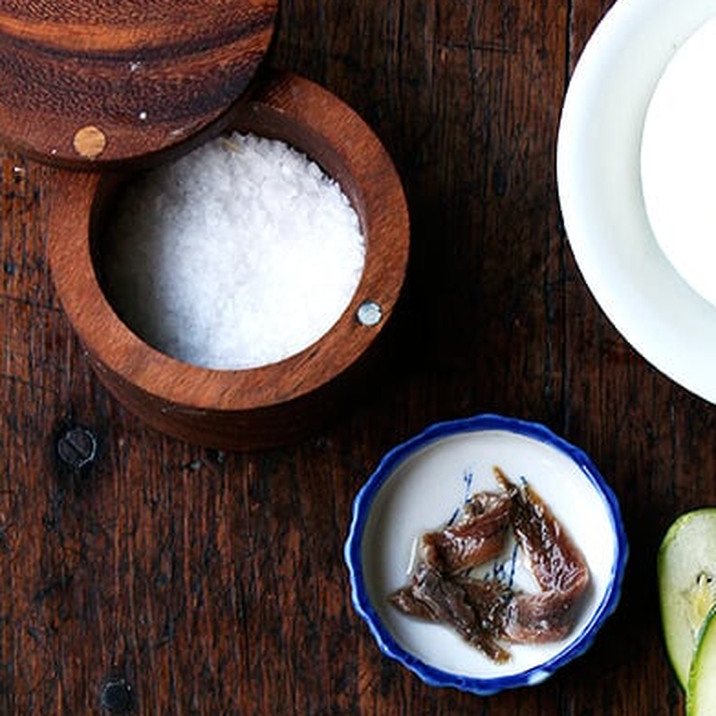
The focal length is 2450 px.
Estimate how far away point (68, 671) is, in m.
0.665
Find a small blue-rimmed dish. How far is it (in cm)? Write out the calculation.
Location: (436, 502)
Edge pixels: (370, 630), (586, 458)
Size in pixels = √((586 − 370)² + (630 − 458)²) = 276 px
True size ≈ 7.4 cm
Distance = focal length × true size ÷ size in pixels = 2450 × 7.4 ÷ 276 = 65.7 cm
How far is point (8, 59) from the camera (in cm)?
61.6
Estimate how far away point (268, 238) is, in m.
0.647
